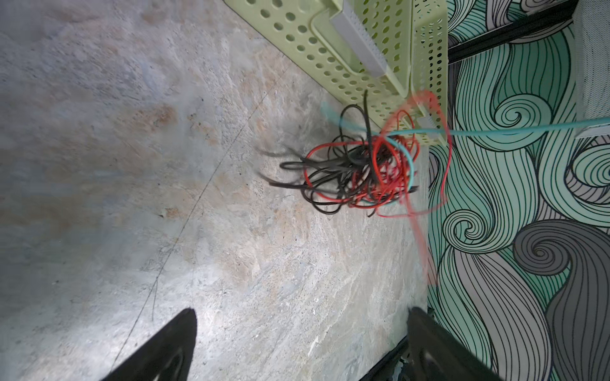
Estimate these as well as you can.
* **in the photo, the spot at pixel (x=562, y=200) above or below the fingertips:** above
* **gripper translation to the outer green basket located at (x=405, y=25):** 13.8 centimeters to the right; 14.7 centimeters up; 27.0 centimeters forward
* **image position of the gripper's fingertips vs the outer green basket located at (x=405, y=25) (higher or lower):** lower
